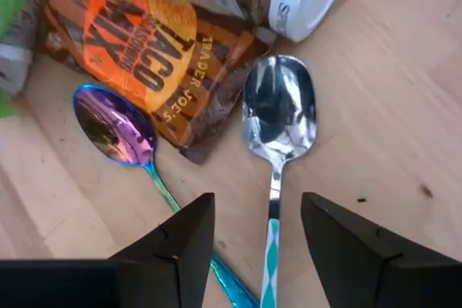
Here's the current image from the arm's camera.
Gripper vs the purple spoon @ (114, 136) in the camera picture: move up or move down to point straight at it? up
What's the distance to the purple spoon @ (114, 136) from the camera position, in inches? 6.1
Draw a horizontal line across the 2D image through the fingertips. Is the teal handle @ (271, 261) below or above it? below
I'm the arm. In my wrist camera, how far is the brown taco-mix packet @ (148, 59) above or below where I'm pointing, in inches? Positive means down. -2.1
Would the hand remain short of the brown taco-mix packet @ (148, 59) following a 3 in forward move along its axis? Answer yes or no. no
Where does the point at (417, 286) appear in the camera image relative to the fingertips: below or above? below
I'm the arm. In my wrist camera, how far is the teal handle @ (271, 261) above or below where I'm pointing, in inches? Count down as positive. 1.5
